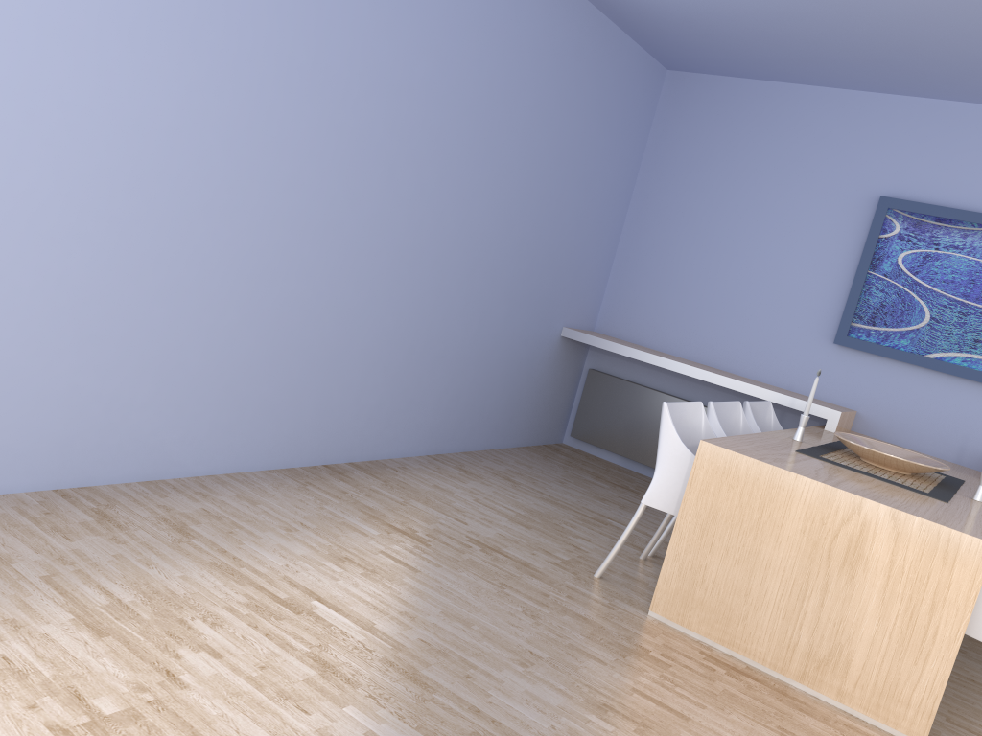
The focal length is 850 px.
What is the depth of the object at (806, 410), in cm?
393.2
